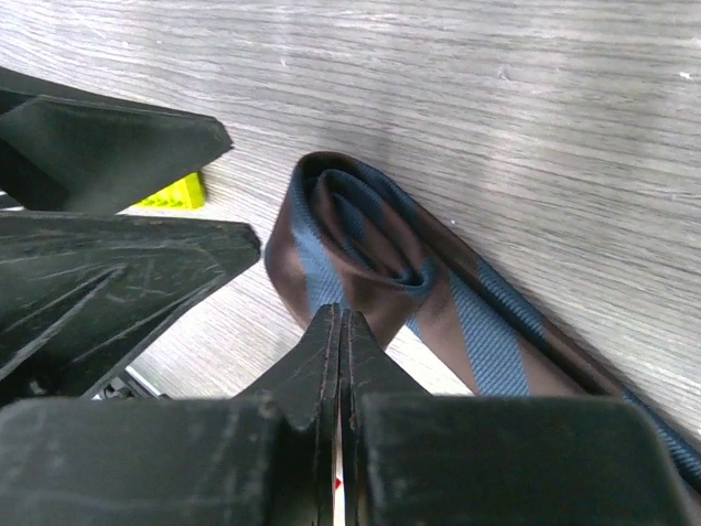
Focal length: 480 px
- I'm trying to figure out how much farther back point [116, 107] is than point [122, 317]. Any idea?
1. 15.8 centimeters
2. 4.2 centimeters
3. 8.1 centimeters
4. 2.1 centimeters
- 4
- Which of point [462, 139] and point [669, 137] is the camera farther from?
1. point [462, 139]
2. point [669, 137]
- 1
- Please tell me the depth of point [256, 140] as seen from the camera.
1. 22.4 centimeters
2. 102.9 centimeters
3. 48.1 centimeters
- 1
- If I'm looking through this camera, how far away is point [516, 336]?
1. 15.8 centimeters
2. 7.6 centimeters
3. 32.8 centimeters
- 1
